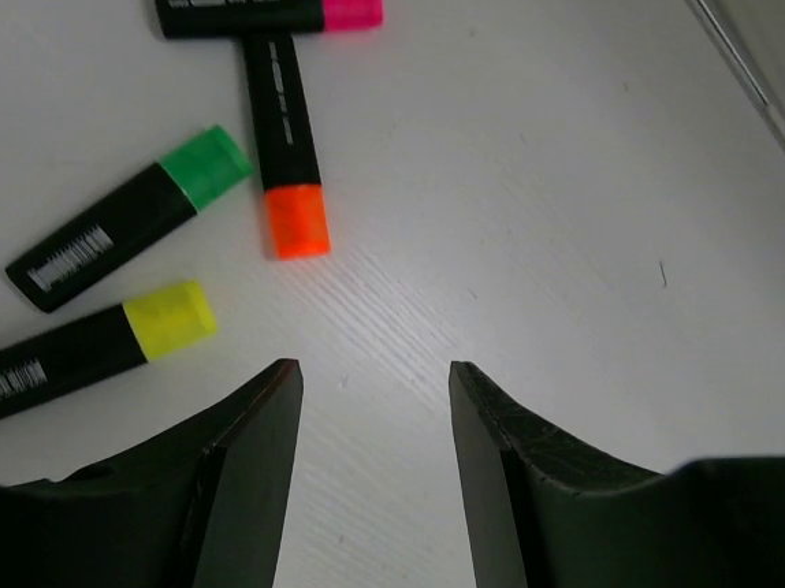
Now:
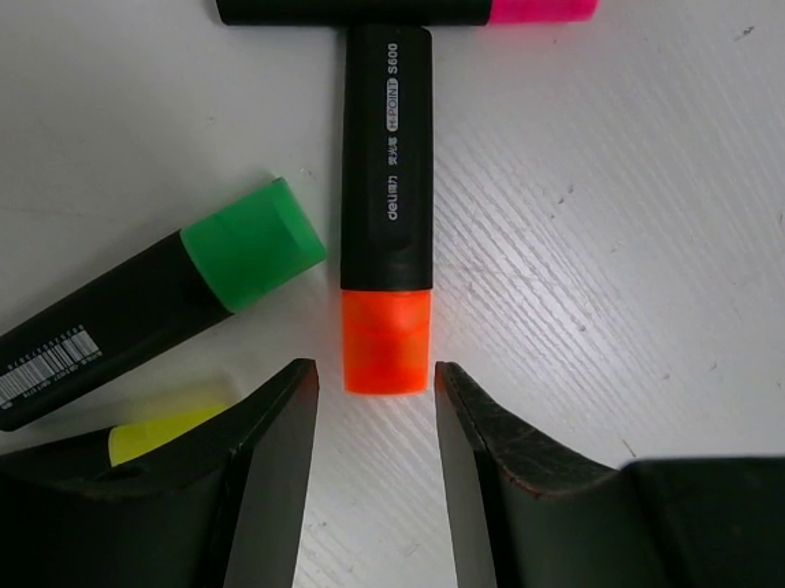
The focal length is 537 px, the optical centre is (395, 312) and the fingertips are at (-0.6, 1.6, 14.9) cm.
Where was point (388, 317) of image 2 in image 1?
[297, 203]
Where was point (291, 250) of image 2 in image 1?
[233, 168]
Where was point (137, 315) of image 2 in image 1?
[136, 215]
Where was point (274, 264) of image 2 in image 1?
[222, 178]
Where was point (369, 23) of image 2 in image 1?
[255, 34]
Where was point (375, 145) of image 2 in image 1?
[271, 101]
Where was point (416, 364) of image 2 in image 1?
[319, 233]
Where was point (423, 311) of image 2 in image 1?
[317, 199]
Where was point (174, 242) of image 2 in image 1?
[155, 167]
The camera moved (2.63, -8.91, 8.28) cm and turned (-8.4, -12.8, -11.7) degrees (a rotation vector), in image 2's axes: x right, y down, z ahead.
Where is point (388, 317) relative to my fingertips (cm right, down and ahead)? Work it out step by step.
Match in image 1: (297, 203)
Lens distortion: small
Without the rotation = (297, 203) rotated by (8.4, 12.8, 11.7) degrees = (449, 114)
Shift in y = 114 - 317 = -203 px
Pixels from centre = 114 - 312 = -198 px
Depth = (focal length * move down - pixels from centre * move ahead) / shift = (537 * (-8.91) - (-198) * 8.28) / (-203) = (-4784.67 - (-1639.44)) / (-203) = -3145.23 / (-203) = 15.5 cm
Right of the camera = (x - centre x) * depth / focal length = (388 - 395) * 15.5 / 537 = -0.2 cm
Down from the camera = (y - centre y) * depth / focal length = (317 - 312) * 15.5 / 537 = 0.1 cm
Offset = (right, down, depth) - fingertips = (-0.2, 0.1, 15.5) - (-0.6, 1.6, 14.9) = (0.4, -1.5, 0.6) cm
Is that point where the fingertips would close? maybe
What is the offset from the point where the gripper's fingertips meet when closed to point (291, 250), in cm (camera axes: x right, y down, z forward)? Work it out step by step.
Match in image 1: (233, 168)
Lens distortion: small
Without the rotation = (233, 168) rotated by (8.4, 12.8, 11.7) degrees = (393, 68)
Shift in y = 68 - 250 = -182 px
Pixels from centre = 68 - 312 = -244 px
Depth = (focal length * move down - pixels from centre * move ahead) / shift = (537 * (-8.91) - (-244) * 8.28) / (-182) = (-4784.67 - (-2020.32)) / (-182) = -2764.35 / (-182) = 15.2 cm
Right of the camera = (x - centre x) * depth / focal length = (291 - 395) * 15.2 / 537 = -2.9 cm
Down from the camera = (y - centre y) * depth / focal length = (250 - 312) * 15.2 / 537 = -1.8 cm
Offset = (right, down, depth) - fingertips = (-2.9, -1.8, 15.2) - (-0.6, 1.6, 14.9) = (-2.3, -3.4, 0.3) cm
Is that point where the fingertips would close? no
